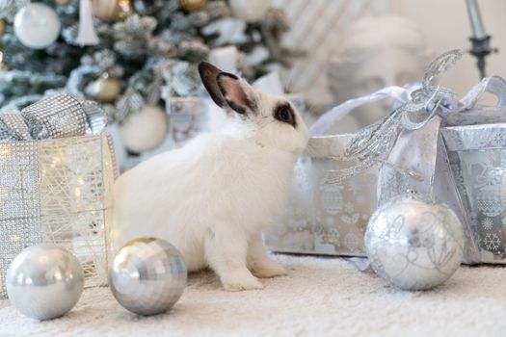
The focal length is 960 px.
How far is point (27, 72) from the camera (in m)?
1.621
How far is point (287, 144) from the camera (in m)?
1.082
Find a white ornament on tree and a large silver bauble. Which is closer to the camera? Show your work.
White ornament on tree: at (144, 129), depth ≈ 158.5 cm
Large silver bauble: at (414, 243), depth ≈ 94.0 cm
Depths: 94.0 < 158.5
Closer: large silver bauble
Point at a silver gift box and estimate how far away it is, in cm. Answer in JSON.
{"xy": [325, 205], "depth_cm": 118.8}
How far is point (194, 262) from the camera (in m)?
1.067
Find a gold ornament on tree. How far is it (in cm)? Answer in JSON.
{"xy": [105, 89], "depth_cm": 155.3}
